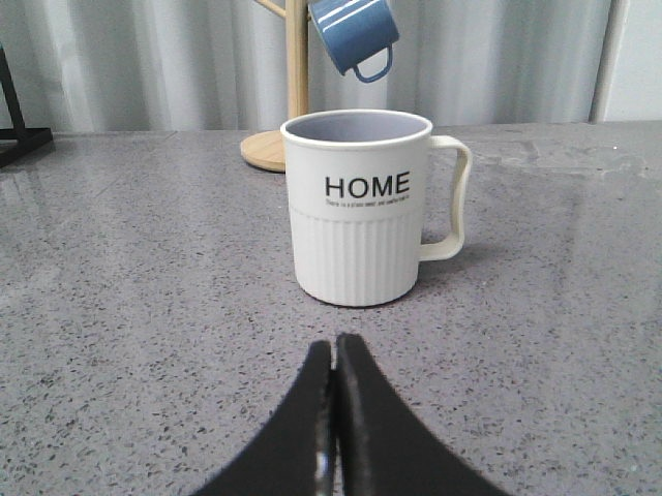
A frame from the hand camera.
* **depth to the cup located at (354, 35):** 45.0 centimetres
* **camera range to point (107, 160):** 55.1 centimetres
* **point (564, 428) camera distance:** 20.0 centimetres
